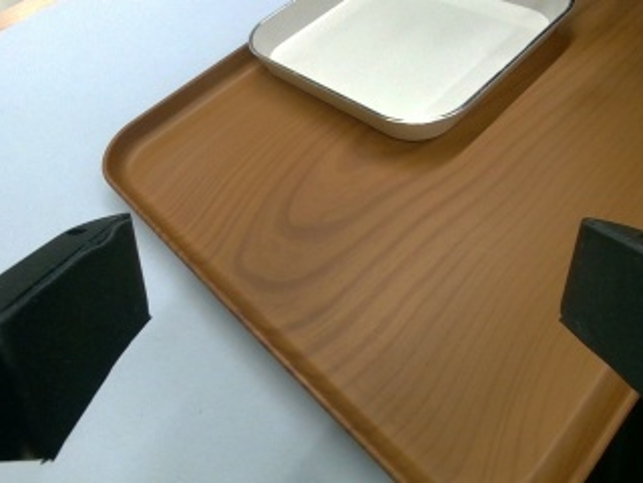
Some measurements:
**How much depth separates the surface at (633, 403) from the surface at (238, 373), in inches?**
1.4 inches

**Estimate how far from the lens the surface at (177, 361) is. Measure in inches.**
7.1 inches

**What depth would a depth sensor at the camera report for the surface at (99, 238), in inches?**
3.2 inches

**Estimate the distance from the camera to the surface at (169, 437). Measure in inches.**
6.5 inches

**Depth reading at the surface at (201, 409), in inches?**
6.6 inches

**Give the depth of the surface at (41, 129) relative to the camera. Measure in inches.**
11.3 inches

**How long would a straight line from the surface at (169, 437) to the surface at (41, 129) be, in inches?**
9.1 inches

